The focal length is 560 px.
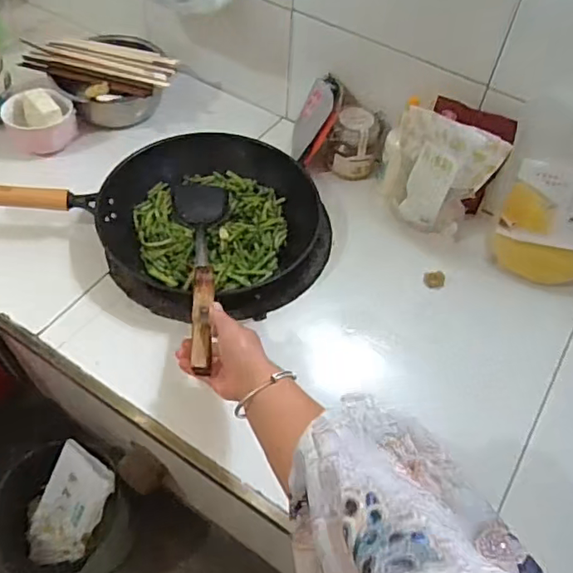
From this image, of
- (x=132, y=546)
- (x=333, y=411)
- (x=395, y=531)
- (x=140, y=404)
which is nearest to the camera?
(x=395, y=531)

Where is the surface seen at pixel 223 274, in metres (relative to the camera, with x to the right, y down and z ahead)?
(-0.093, -0.018, 0.834)

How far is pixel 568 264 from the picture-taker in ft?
2.67

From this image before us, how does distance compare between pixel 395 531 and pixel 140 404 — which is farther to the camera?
pixel 140 404

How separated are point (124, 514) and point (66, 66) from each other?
965mm

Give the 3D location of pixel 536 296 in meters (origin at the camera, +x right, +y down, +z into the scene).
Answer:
(0.371, 0.014, 0.831)

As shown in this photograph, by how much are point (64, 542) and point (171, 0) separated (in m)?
1.01

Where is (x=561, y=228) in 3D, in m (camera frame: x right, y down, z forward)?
(0.393, -0.082, 0.798)

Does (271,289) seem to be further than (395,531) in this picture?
Yes

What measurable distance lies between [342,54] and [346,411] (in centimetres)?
67.7

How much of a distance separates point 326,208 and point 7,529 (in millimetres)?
887

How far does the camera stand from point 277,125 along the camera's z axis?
104.8 centimetres

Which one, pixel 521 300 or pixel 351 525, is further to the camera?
pixel 521 300

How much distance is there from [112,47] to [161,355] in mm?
603

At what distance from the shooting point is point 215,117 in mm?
1057

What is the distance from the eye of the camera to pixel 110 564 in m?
1.26

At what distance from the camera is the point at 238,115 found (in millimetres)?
1055

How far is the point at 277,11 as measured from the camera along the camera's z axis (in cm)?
90.3

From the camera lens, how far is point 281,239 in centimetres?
87.3

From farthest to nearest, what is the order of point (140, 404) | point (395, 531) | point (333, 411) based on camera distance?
point (140, 404) → point (333, 411) → point (395, 531)

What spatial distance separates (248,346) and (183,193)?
1.321 feet

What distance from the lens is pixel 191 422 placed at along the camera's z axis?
70.3 cm

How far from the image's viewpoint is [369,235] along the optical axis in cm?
88.6
